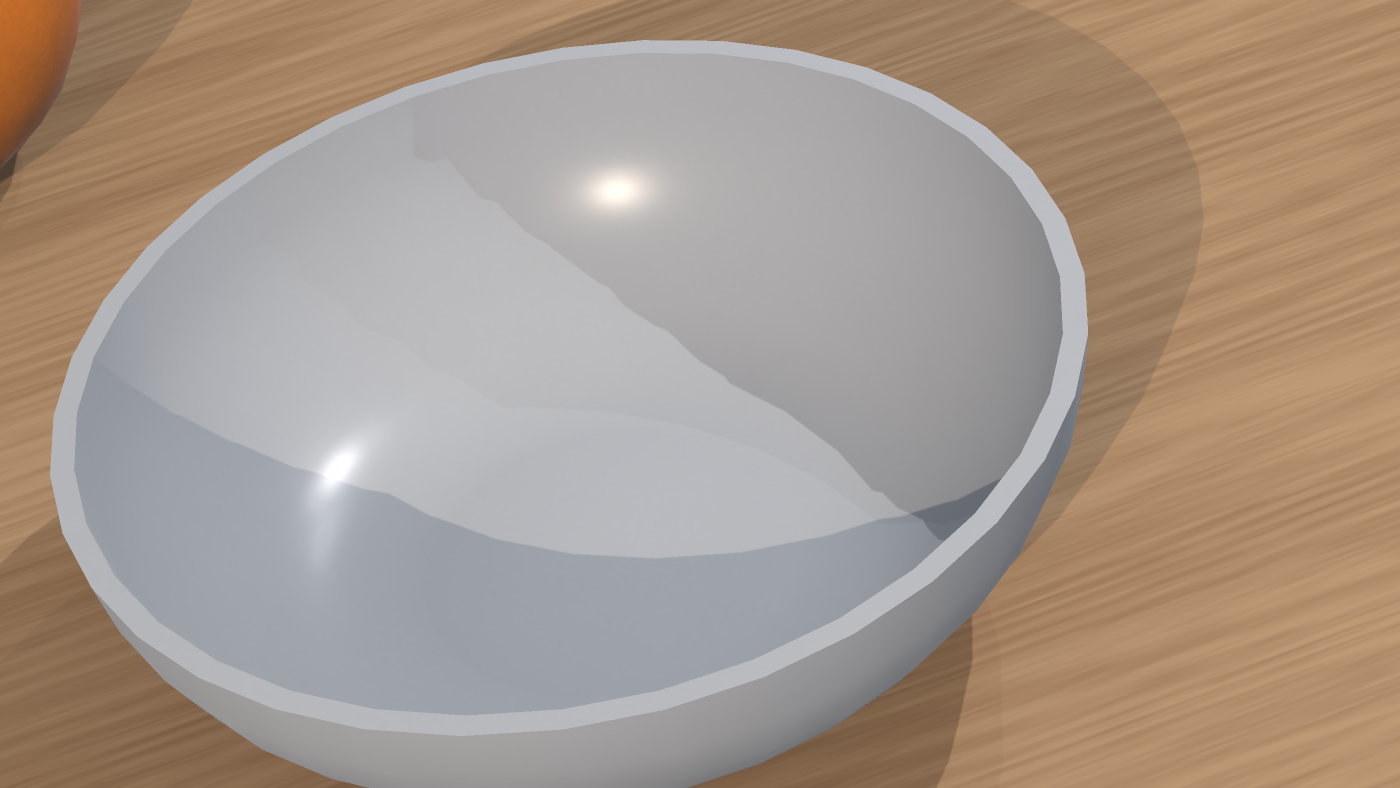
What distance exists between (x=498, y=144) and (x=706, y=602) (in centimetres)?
7.7

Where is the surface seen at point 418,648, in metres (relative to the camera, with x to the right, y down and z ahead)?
(-0.036, 0.033, 0.401)

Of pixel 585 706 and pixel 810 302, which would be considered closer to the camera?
pixel 585 706

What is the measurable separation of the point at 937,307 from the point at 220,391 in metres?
0.096

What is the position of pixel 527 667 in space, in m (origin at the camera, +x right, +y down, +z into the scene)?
(-0.022, 0.035, 0.396)

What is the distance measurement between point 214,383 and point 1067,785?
5.00 inches

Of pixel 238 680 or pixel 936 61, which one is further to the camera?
pixel 936 61

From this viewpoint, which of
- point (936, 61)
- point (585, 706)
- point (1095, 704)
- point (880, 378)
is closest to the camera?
point (585, 706)

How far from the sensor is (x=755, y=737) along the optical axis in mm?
347

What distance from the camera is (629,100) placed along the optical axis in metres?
0.435

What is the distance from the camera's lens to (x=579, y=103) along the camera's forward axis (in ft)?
1.429

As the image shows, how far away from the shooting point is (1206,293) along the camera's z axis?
437 millimetres

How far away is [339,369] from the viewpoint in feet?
1.411

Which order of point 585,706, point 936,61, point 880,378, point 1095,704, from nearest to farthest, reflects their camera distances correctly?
point 585,706
point 1095,704
point 880,378
point 936,61

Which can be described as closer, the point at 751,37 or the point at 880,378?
the point at 880,378

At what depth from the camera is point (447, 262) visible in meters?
0.438

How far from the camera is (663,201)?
0.438 m

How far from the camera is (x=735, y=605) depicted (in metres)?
0.399

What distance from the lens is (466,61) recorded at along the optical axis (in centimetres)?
50.7

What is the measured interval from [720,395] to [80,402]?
8.9cm

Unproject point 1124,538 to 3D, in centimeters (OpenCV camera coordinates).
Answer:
(5.5, 1.9, 40.3)

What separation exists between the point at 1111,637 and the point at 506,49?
0.168m

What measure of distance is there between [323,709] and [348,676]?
2.05 inches
